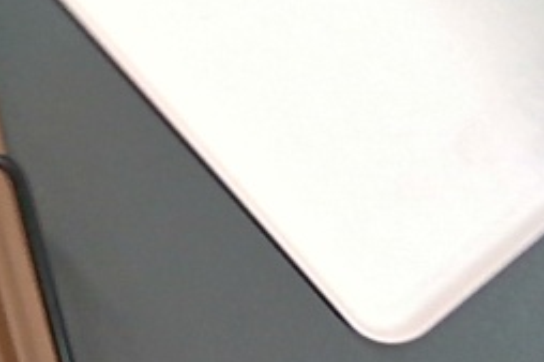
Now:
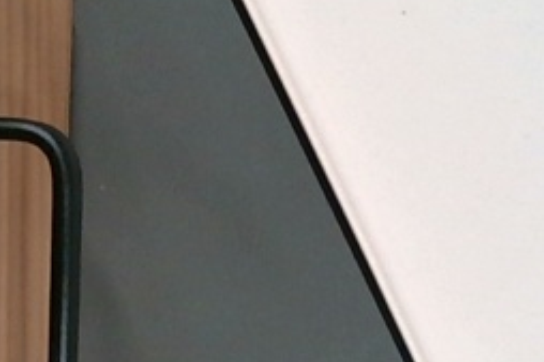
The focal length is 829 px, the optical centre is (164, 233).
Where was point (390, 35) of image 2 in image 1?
[200, 34]
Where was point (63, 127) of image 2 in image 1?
[4, 152]
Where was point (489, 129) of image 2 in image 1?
[281, 77]
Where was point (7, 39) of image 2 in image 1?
out of view
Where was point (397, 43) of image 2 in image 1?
[205, 38]
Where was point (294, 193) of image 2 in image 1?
[168, 155]
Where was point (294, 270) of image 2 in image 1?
[184, 206]
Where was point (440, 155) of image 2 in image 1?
[255, 103]
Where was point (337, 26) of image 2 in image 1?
[163, 38]
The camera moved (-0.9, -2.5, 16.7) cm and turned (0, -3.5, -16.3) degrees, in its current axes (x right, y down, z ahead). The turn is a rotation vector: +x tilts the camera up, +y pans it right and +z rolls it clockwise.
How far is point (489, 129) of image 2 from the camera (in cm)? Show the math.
In image 1: (281, 77)
Lens distortion: small
With the camera's turn undone = (281, 77) rotated by (0, 3.5, 16.3) degrees = (372, 122)
Shift in x = 372 - 489 = -117 px
Pixels from centre = 372 - 164 = 208 px
Depth = (focal length * move right - pixels from centre * move ahead) / shift = (829 * (-0.9) - 208 * 16.7) / (-117) = (-746.1 - 3473.6) / (-117) = -4219.7 / (-117) = 36.1 cm
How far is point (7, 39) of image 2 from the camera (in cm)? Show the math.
In image 1: out of view, so can't triangulate
Depth by eye ~ 28.1 cm
